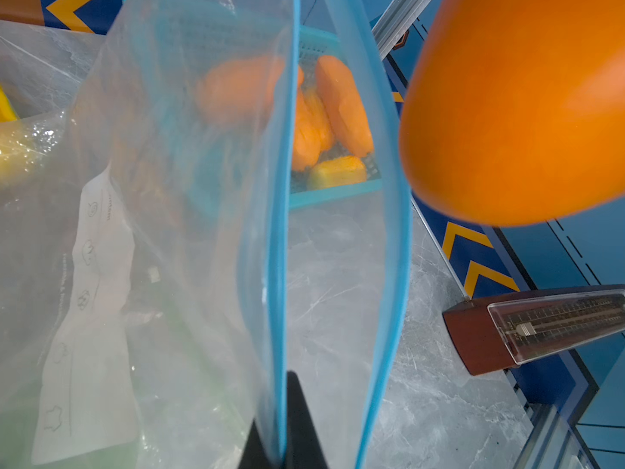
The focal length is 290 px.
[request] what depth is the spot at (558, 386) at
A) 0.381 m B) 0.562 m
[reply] B) 0.562 m
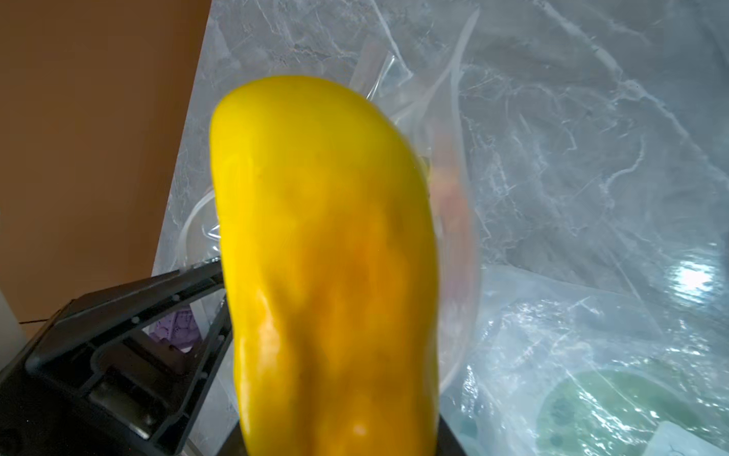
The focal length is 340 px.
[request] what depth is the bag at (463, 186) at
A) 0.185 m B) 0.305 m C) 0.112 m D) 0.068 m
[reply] B) 0.305 m
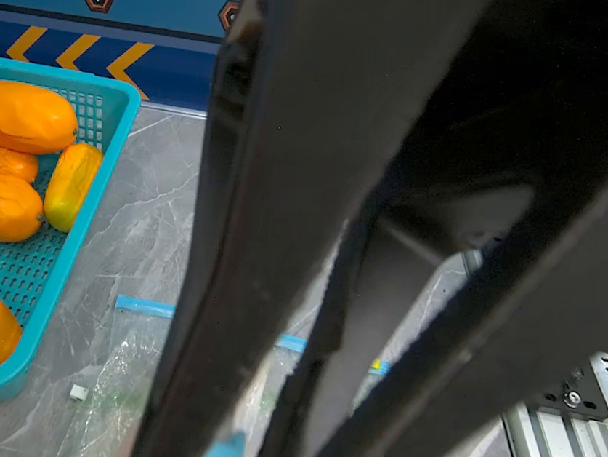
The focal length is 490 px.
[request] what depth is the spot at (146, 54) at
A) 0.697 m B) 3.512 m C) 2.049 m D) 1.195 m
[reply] A) 0.697 m
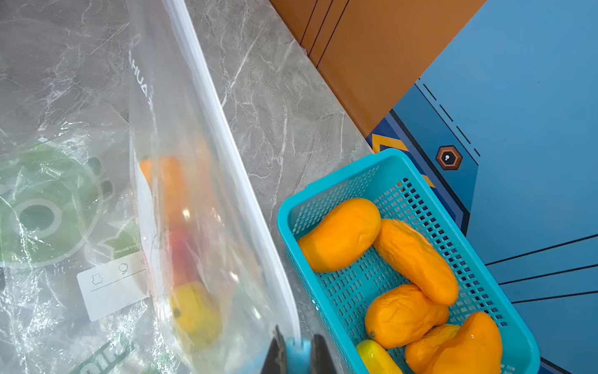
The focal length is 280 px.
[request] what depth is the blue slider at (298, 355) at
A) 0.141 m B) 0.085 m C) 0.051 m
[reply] B) 0.085 m
